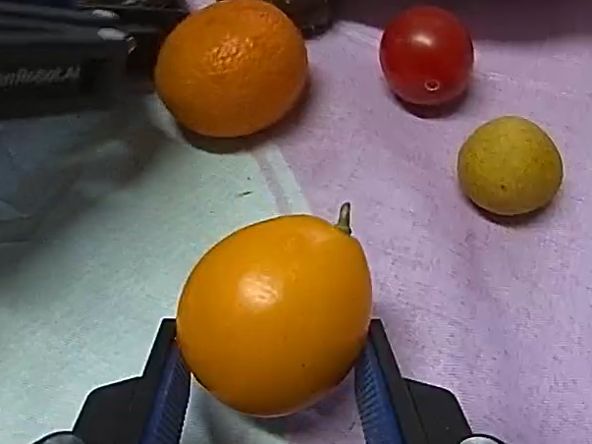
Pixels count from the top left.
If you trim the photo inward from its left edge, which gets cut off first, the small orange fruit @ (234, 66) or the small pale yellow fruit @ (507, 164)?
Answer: the small orange fruit
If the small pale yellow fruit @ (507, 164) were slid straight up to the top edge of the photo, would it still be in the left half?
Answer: no
